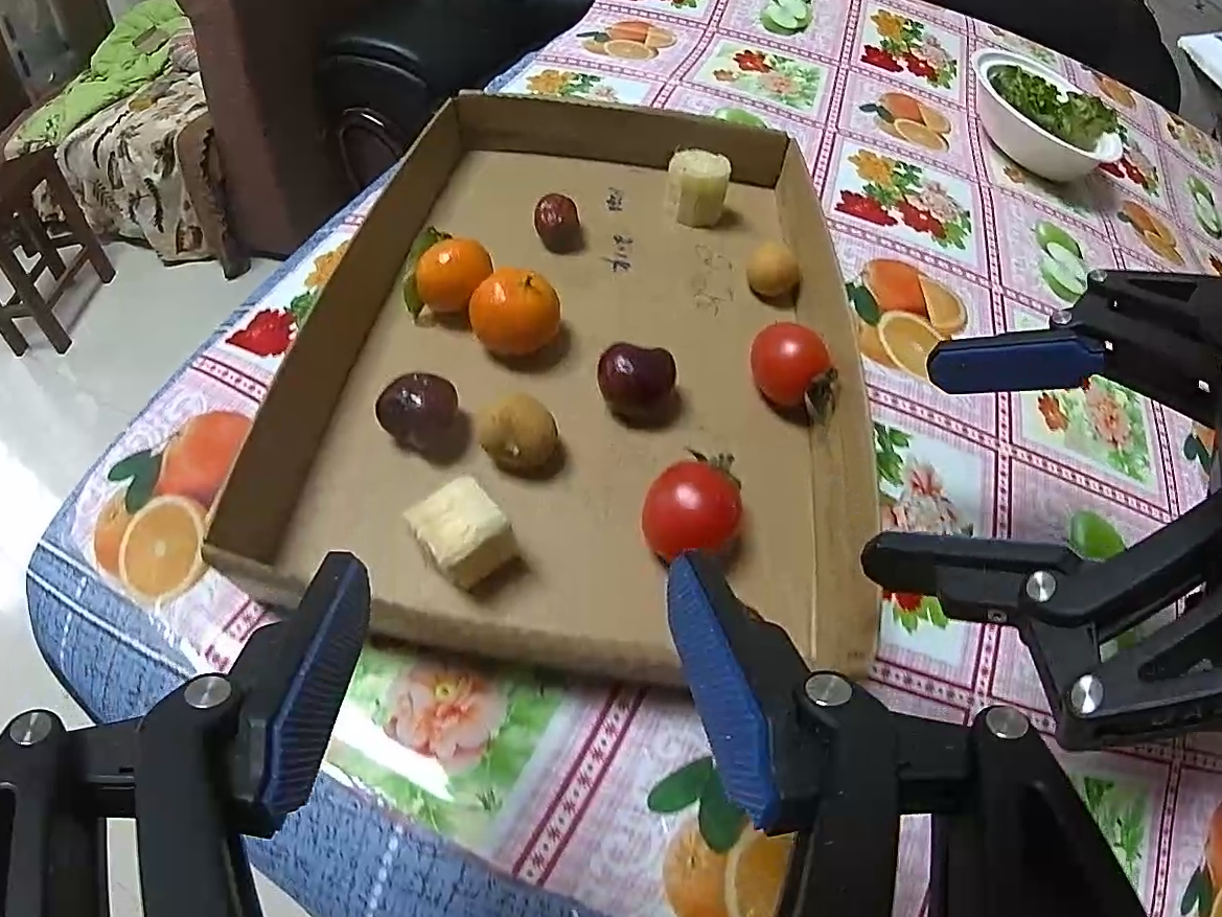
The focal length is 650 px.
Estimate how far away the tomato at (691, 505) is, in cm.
21.2
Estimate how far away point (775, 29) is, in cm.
48.4
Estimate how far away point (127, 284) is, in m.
1.650
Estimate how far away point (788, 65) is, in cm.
46.2
